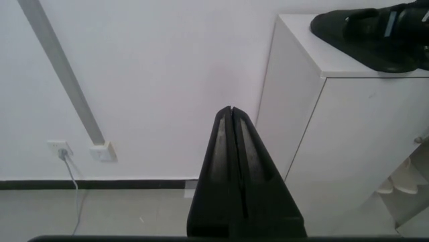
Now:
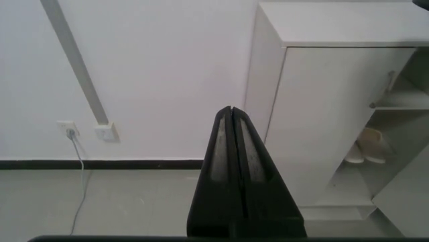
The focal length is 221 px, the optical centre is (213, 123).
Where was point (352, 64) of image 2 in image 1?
[403, 97]
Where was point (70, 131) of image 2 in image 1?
[63, 151]
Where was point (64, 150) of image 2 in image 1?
[56, 170]
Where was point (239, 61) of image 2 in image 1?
[252, 78]
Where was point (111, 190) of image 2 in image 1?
[108, 213]
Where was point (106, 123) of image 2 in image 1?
[103, 143]
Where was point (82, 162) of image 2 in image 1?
[76, 182]
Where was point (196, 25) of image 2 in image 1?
[205, 39]
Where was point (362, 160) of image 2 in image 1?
[391, 191]
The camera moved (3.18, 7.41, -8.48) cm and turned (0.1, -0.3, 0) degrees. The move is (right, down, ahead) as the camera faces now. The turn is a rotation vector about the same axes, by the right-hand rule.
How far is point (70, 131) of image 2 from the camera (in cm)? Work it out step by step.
Same point in image 1: (63, 151)
Lens distortion: small
With the camera's turn undone = (63, 151) rotated by (-0.1, 0.3, 0) degrees = (65, 151)
Parallax in y = 151 - 131 = 20 px
Pixels from centre = 151 - 123 = 28 px
Depth = (focal length · move down - pixels from centre · move ahead) / parallax = (221 · 7.41 - 28 · (-8.48)) / 20 = (1637.61 - (-237.44)) / 20 = 1875.05 / 20 = 93.8 cm
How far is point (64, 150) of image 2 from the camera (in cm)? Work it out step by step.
Same point in image 1: (56, 170)
Lens distortion: small
With the camera's turn undone = (56, 170) rotated by (-0.1, 0.3, 0) degrees = (58, 170)
Parallax in y = 170 - 150 = 20 px
Pixels from centre = 170 - 123 = 47 px
Depth = (focal length · move down - pixels from centre · move ahead) / parallax = (221 · 7.41 - 47 · (-8.48)) / 20 = (1637.61 - (-398.56)) / 20 = 2036.17 / 20 = 101.8 cm
